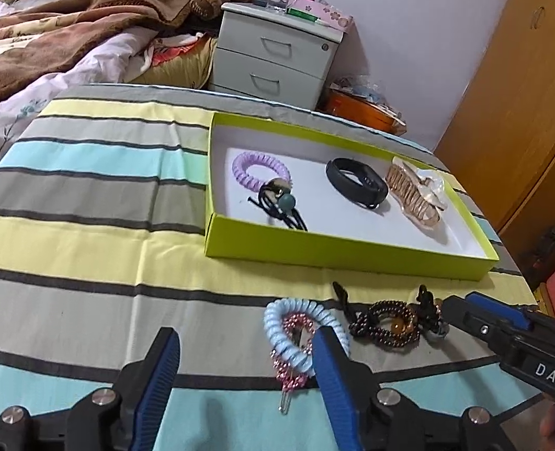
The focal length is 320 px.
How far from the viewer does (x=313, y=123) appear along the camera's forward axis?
420 mm

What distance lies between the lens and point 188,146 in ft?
0.94

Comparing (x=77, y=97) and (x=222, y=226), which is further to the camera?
(x=77, y=97)

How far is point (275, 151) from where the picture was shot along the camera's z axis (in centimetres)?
31.9

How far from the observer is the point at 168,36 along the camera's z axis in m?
0.90

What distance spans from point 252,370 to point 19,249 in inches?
6.39

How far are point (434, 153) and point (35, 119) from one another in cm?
158.2

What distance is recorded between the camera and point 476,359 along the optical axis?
0.21 meters

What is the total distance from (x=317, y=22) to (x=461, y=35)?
0.70 metres

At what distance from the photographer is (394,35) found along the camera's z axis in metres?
1.21

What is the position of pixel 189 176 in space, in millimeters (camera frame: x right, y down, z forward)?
(-71, -41, 255)

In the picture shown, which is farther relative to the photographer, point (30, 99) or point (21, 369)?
point (30, 99)

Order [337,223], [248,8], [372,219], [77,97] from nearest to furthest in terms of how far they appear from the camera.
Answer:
[337,223]
[372,219]
[77,97]
[248,8]

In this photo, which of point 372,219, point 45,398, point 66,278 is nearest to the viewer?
point 45,398

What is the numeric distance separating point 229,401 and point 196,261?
89mm

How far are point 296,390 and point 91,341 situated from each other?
111mm

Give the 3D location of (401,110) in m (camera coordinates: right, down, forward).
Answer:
(0.607, -0.562, 1.411)

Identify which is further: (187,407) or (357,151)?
(357,151)

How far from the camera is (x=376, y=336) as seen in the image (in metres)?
0.19

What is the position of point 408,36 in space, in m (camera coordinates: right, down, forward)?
(0.611, -0.860, 1.196)

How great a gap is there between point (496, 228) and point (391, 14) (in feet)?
3.36

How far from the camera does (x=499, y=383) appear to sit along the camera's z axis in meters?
0.20

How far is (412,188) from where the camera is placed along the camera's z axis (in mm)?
305
